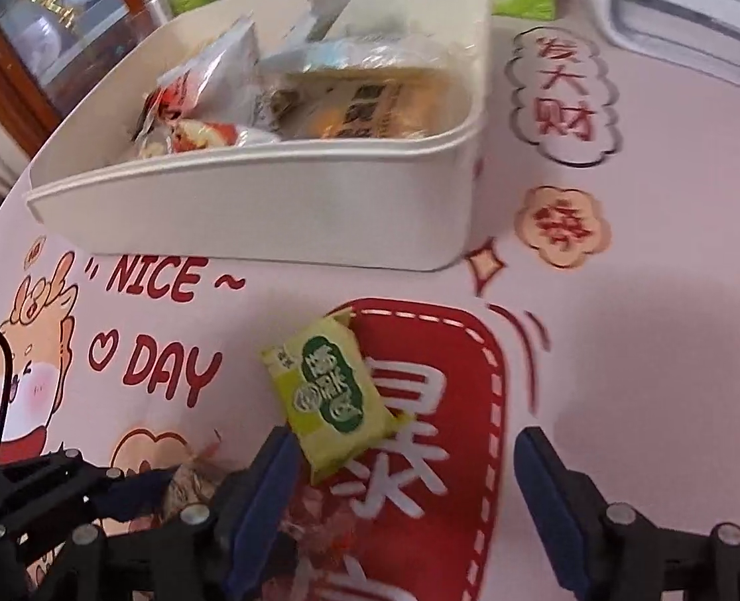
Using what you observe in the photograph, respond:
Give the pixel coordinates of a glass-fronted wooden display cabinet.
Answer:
(41, 4)

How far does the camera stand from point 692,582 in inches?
1.94

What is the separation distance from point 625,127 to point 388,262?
0.20 metres

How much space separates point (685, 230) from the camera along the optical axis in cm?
17.7

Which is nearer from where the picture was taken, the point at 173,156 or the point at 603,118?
the point at 173,156

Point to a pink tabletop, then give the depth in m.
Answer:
[703, 334], 0.149 m

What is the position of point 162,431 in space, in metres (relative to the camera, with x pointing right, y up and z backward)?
(-0.111, -0.067, -0.186)

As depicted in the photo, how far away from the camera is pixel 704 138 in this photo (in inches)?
8.19

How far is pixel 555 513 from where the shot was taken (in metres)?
0.08

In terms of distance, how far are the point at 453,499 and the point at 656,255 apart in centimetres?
16.1

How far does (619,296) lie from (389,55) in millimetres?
170

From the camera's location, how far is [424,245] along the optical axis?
0.17 metres

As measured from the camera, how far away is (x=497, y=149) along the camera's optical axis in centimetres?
23.0

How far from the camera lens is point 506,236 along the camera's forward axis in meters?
0.20

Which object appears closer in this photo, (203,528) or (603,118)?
(203,528)

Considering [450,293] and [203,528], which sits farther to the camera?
[450,293]

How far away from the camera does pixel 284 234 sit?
18.7cm

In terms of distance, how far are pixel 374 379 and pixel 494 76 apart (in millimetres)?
250

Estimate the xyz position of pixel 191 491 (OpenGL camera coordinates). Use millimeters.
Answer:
(-71, -73, -135)
